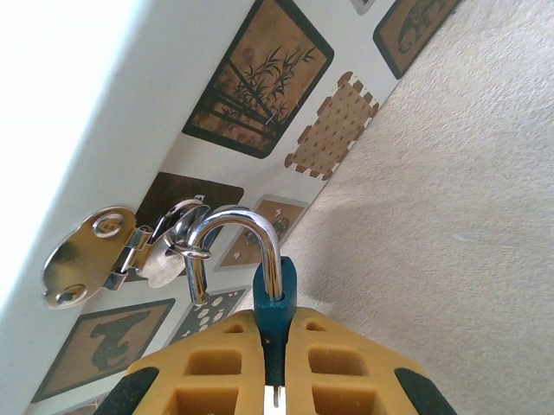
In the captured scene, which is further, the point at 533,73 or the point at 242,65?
the point at 533,73

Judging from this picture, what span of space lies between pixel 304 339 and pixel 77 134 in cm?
5.9

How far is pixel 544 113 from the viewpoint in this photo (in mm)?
86

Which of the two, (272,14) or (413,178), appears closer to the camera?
(272,14)

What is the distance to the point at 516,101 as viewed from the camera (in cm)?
8.9

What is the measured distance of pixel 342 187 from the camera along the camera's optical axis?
4.44 inches

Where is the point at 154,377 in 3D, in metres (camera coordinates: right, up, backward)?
(-0.022, -0.031, -0.061)

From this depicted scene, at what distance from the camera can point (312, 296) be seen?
11.5 cm

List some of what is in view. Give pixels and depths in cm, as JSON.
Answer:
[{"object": "shiny latch", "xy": [112, 251], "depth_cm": 6.7}, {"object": "blue padlock", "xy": [279, 290], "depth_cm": 8.0}]

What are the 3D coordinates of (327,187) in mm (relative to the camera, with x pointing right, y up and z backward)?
(18, 6, -116)

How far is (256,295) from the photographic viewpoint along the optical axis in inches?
3.25

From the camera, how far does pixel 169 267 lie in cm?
8.3

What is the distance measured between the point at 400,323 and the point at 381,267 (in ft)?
0.06

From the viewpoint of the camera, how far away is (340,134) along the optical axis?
0.10 m

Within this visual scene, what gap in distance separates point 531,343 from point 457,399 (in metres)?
0.02

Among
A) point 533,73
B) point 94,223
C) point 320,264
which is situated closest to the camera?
point 94,223

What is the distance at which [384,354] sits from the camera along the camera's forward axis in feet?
0.23

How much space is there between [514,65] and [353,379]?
90 millimetres
